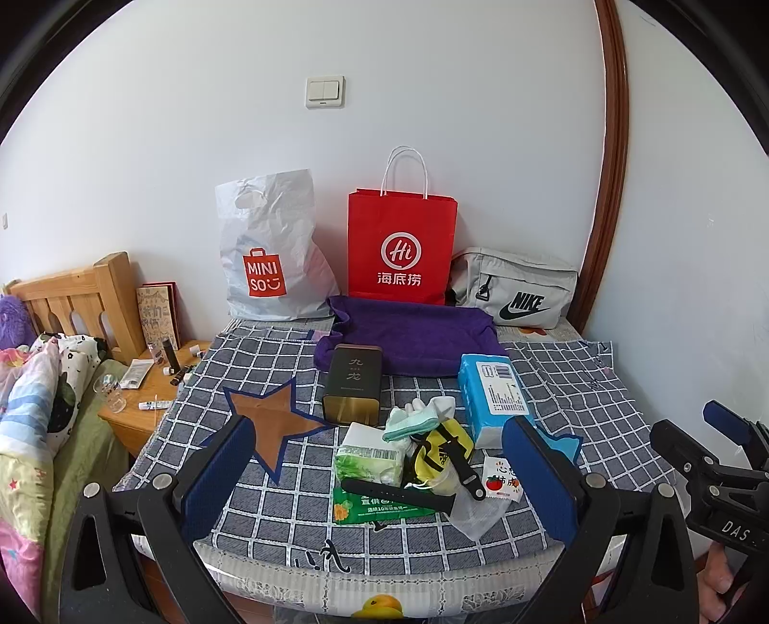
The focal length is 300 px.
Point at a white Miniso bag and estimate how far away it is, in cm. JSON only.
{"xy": [279, 276], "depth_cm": 54.2}
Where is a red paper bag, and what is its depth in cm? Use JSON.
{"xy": [399, 234], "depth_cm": 59.2}
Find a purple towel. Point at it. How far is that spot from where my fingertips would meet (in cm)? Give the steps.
Where the fingertips would meet: pixel (379, 410), depth ~ 13.1 cm
Purple towel: pixel (423, 341), depth ~ 60.1 cm
Forward = object depth - fingertip depth = 60.1 - 13.1 = 47.0 cm
Right of the fingertips ~ 8.9 cm
Down from the fingertips ~ -1.9 cm
Distance = sqrt(forward**2 + right**2 + down**2) = sqrt(47.0**2 + 8.9**2 + (-1.9)**2) = 47.9 cm
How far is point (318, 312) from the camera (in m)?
0.633
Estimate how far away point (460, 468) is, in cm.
34.3
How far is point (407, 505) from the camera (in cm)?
31.0
